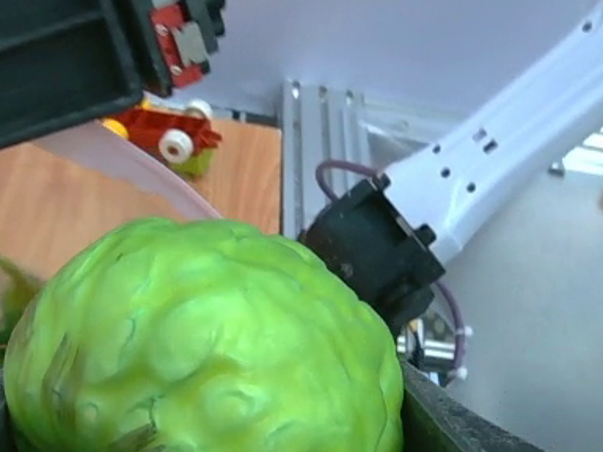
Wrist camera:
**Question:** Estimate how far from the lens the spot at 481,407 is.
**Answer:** 55.0 cm

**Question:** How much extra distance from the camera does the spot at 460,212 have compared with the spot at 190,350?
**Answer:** 33.8 cm

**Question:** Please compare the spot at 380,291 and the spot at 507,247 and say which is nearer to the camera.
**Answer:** the spot at 380,291

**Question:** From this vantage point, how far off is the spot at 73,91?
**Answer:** 17.9 cm

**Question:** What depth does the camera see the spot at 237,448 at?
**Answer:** 9.1 cm

